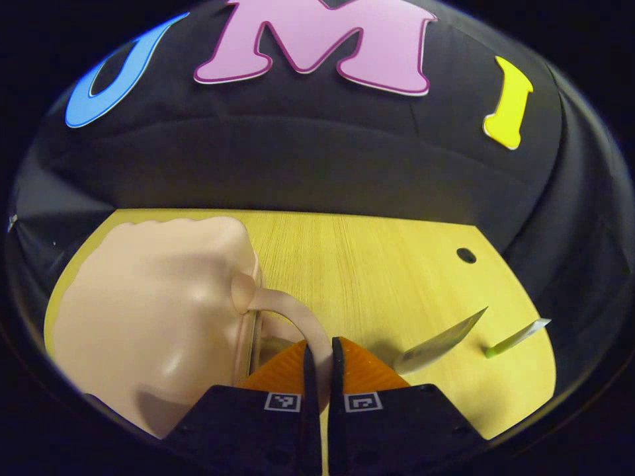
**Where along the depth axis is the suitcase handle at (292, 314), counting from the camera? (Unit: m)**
0.132 m

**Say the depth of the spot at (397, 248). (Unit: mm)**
416 mm

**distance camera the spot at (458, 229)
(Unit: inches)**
19.6 in

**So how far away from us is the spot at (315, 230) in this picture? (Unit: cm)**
43.7 cm

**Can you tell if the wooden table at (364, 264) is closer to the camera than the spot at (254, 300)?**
no

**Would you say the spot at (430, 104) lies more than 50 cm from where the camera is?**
no

